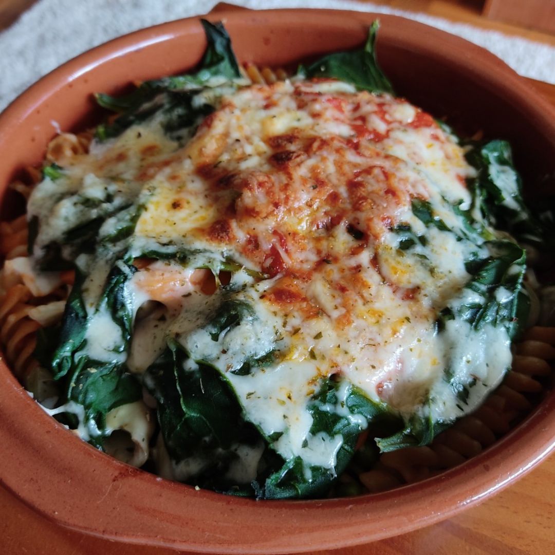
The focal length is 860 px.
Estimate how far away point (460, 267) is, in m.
0.234
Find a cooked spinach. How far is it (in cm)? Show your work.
Pixel: (83, 367)
Edge pixels: (90, 441), (115, 265)
Apparent size = sqrt((115 - 90)^2 + (441 - 265)^2) = 178 px
Physical size ≈ 4.5 cm
Distance = focal length * physical size / apparent size = 860 * 4.5 / 178 = 21.7 cm
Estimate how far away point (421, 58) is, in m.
0.286
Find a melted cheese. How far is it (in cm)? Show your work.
Pixel: (306, 251)
Edge pixels: (92, 151), (509, 357)
Apparent size = sqrt((509 - 92)^2 + (357 - 151)^2) = 465 px
Physical size ≈ 12.4 cm
Distance = focal length * physical size / apparent size = 860 * 12.4 / 465 = 22.9 cm
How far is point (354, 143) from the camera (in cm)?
24.9
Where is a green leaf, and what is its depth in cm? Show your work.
Pixel: (174, 92)
Edge pixels: (99, 139), (234, 55)
Apparent size = sqrt((234 - 99)^2 + (139 - 55)^2) = 159 px
Physical size ≈ 5.1 cm
Distance = focal length * physical size / apparent size = 860 * 5.1 / 159 = 27.6 cm
